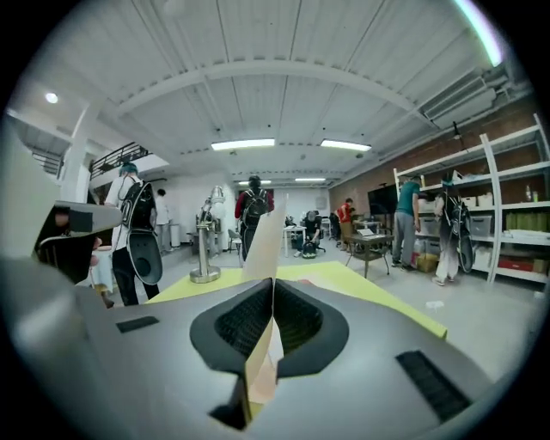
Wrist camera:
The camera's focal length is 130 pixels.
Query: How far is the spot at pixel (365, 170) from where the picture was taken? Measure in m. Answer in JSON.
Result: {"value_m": 3.721}
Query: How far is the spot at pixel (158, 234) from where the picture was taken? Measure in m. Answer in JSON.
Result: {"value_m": 2.732}
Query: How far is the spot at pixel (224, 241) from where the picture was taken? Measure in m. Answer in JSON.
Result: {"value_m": 4.072}
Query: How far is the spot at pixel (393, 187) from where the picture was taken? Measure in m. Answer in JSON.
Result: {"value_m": 2.498}
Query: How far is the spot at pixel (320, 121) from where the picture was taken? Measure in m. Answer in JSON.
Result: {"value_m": 2.099}
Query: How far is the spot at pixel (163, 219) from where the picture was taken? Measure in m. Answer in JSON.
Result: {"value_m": 2.755}
